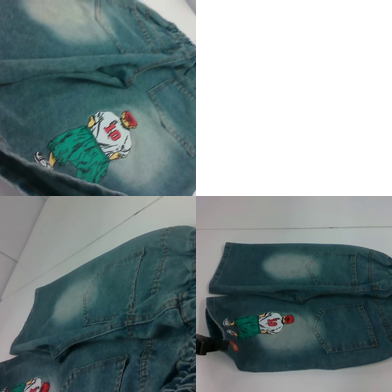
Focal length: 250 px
[INFO] the point at x=17, y=380 distance to camera: 20.0 inches
[INFO] the point at x=142, y=351 distance to camera: 10.4 inches
[INFO] the point at x=40, y=371 distance to camera: 17.8 inches
[INFO] the point at x=121, y=372 distance to camera: 10.8 inches
[INFO] the point at x=68, y=381 distance to camera: 13.8 inches
[INFO] the point at x=9, y=205 distance to camera: 43.2 inches
[INFO] camera-to-point at x=127, y=231 distance: 18.2 inches
[INFO] distance between the point at x=127, y=231 and the point at x=121, y=372: 11.0 inches
